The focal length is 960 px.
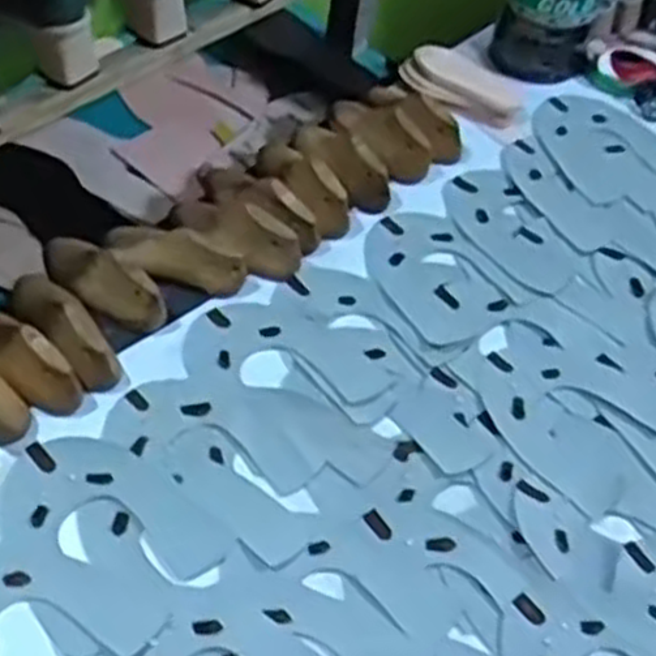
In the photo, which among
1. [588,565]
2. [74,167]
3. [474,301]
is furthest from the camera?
[74,167]

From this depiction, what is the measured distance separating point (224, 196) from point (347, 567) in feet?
1.306

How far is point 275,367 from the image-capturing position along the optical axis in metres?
0.846

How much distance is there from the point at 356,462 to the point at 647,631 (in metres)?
0.256

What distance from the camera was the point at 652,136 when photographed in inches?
43.93

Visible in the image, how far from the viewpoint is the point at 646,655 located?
712 mm

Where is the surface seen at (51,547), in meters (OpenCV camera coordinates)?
(-0.210, 0.166, 0.713)

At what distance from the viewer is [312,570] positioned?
729 mm

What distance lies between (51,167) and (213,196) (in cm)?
32.0

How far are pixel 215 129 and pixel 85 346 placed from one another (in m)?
0.550

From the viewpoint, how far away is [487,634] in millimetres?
708

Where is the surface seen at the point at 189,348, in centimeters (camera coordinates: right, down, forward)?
(-12.4, 1.9, 85.3)

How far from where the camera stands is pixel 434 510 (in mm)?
771

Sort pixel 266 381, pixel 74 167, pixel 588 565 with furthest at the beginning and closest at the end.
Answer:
pixel 74 167, pixel 266 381, pixel 588 565

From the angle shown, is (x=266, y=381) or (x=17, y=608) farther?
(x=266, y=381)

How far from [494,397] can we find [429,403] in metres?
0.059

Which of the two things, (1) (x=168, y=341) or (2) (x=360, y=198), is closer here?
(1) (x=168, y=341)

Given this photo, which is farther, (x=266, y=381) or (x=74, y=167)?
(x=74, y=167)

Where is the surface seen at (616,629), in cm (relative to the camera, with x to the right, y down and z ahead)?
(21.6, 22.7, 72.2)

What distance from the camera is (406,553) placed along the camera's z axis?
74.4 centimetres

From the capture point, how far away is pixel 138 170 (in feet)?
3.914

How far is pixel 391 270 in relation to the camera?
37.38 inches

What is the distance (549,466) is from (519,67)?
0.563 m
